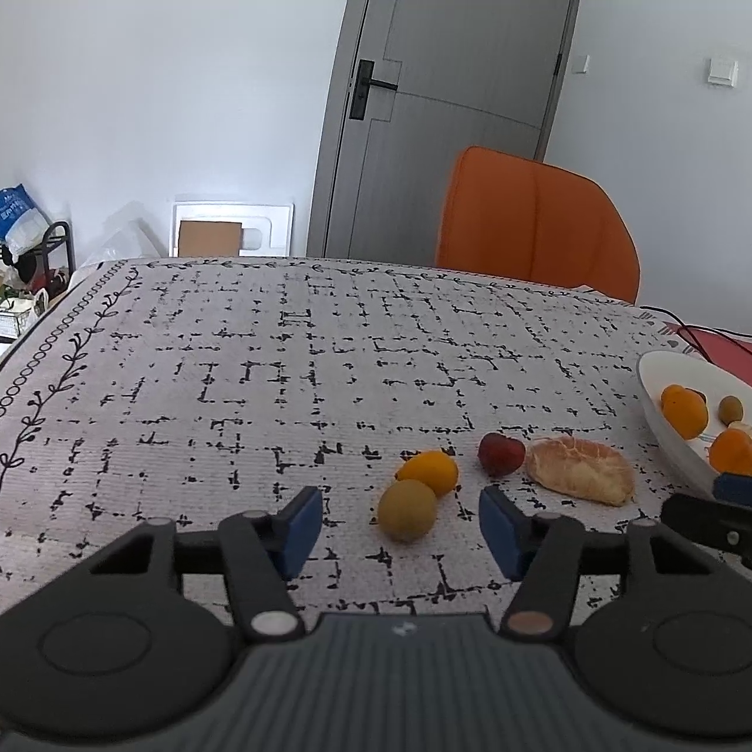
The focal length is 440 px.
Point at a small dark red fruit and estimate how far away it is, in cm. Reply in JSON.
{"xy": [500, 454], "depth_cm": 22.6}
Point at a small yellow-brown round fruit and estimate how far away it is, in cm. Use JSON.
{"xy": [408, 504], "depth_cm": 18.3}
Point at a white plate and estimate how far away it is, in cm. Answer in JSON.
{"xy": [660, 369], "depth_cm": 32.6}
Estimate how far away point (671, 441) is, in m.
0.241
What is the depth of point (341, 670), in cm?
4.9
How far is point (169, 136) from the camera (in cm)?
123.9
